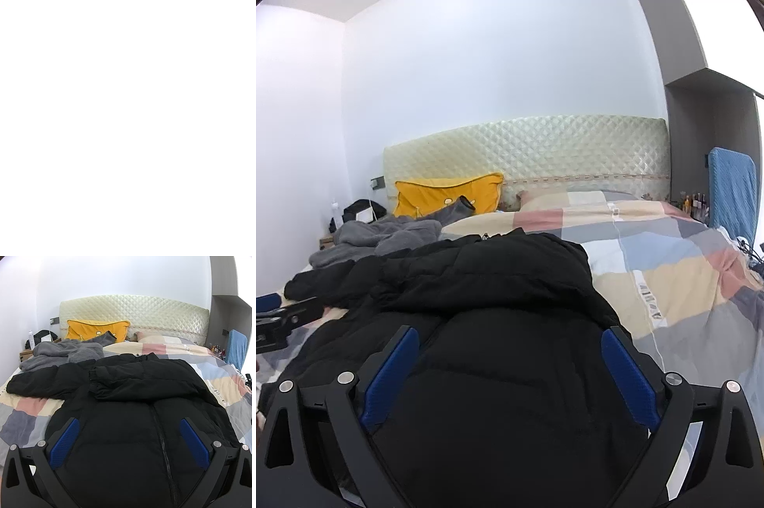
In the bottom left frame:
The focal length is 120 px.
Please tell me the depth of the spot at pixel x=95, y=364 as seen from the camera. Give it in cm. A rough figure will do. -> 52
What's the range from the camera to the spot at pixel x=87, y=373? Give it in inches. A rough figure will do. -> 19
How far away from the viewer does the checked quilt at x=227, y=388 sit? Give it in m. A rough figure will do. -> 0.49
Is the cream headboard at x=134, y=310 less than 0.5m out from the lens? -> no
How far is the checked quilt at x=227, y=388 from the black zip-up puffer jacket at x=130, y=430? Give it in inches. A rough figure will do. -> 24
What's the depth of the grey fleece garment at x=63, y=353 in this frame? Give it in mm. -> 629
